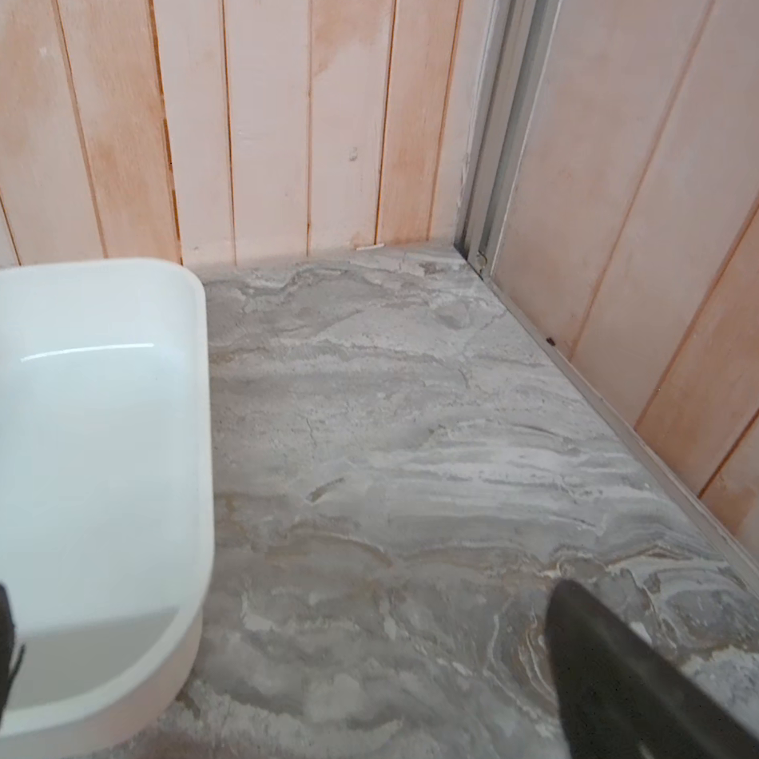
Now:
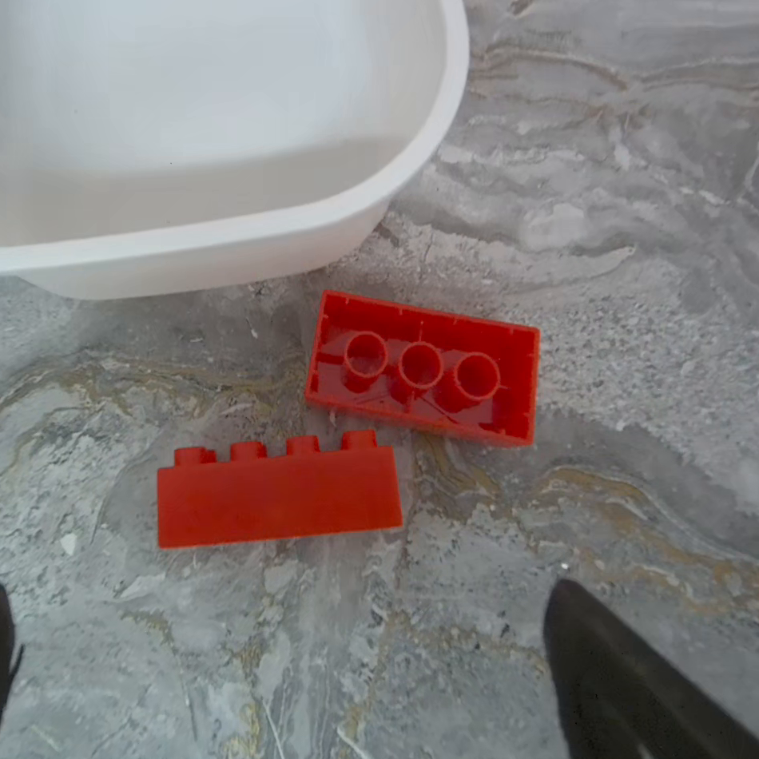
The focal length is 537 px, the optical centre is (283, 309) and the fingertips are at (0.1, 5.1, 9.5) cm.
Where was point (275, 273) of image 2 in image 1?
[79, 750]
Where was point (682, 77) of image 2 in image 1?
[433, 557]
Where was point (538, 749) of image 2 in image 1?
out of view
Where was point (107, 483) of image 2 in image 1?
out of view
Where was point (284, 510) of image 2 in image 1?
out of view
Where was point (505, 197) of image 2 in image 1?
[294, 666]
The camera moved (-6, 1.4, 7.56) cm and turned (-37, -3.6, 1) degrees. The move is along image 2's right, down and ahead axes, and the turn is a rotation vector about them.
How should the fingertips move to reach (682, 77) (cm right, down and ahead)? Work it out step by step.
Same point in image 1: (433, 557)
Lens distortion: small
Corrected for the turn = (433, 557) rotated by (37, 3.6, -1) degrees = (460, 191)
Parallax in x = 460 - 682 = -222 px
Pixels from centre = 460 - 283 = 177 px
Depth = (focal length × move right - pixels from centre × move ahead) / parallax = (537 × (-6) - 177 × 7.56) / (-222) = (-3222 - 1338.12) / (-222) = -4560.12 / (-222) = 20.5 cm
Right of the camera ≈ 15.4 cm
Down from the camera ≈ -8.3 cm
From the fingertips = (right, down, depth) - fingertips = (15.4, -8.3, 20.5) - (0.1, 5.1, 9.5) = (15.3, -13.4, 11.0) cm
Is that point where the fingertips would close? no
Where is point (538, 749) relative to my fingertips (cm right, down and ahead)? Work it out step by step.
Same point in image 1: out of view, so can't triangulate
Estimated depth ≈ 15.2 cm
Right of the camera ≈ 7.3 cm
Down from the camera ≈ 11.7 cm
From the fingertips = (right, down, depth) - fingertips = (7.3, 11.7, 15.2) - (0.1, 5.1, 9.5) = (7.2, 6.6, 5.7) cm
Is that point where the fingertips would close? no
